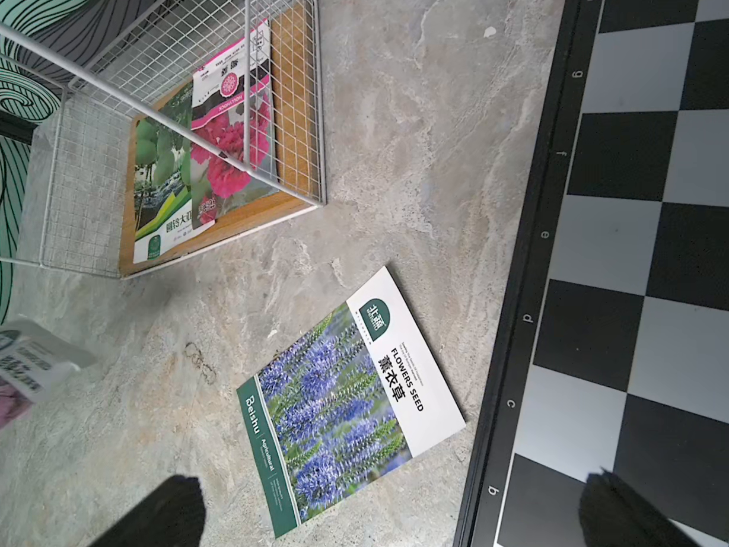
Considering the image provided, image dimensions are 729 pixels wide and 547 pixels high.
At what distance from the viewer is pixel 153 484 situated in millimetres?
397

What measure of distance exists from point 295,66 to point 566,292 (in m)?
0.30

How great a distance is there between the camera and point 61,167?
0.67 metres

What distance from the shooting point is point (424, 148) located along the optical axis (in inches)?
11.36

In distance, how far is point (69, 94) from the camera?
70.2 cm

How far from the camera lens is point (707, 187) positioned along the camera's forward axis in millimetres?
164

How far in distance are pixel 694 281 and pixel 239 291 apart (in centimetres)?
32.9

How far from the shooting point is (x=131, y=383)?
0.45 m

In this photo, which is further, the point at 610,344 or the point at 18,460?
the point at 18,460

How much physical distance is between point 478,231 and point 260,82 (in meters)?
0.25

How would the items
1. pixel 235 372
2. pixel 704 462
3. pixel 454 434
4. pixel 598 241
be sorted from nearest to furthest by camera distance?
1. pixel 704 462
2. pixel 598 241
3. pixel 454 434
4. pixel 235 372

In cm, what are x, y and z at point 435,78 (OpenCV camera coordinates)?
(5.3, -13.5, 29.2)

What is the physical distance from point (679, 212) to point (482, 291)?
0.11 meters

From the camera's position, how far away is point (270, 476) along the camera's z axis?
31.6cm

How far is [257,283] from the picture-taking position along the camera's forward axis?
360mm

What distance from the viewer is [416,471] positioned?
0.829 ft

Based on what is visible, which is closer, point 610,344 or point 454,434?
point 610,344

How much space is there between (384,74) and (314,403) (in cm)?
24.7

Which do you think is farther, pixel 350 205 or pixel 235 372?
pixel 235 372

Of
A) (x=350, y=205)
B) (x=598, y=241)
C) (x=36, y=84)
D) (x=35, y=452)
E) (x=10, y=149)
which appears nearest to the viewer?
(x=598, y=241)

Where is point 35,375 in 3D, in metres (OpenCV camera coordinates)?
(-0.262, 0.076, 0.334)

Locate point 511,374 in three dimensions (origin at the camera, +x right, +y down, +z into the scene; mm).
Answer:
(73, 46, 196)

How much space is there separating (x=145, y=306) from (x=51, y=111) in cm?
55.1
